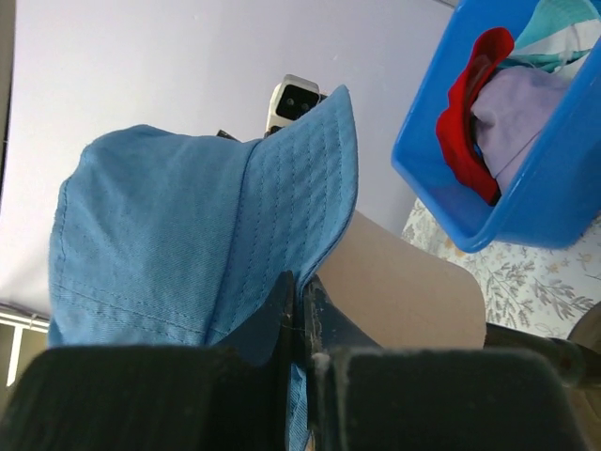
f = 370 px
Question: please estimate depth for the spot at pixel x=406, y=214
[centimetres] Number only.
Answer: 92.7

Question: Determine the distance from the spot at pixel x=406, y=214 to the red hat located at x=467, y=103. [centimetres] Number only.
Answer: 47.7

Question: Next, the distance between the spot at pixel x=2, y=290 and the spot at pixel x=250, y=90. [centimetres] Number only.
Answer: 81.4

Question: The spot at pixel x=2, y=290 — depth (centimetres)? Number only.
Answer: 93.4

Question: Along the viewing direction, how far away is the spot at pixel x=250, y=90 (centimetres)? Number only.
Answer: 81.8

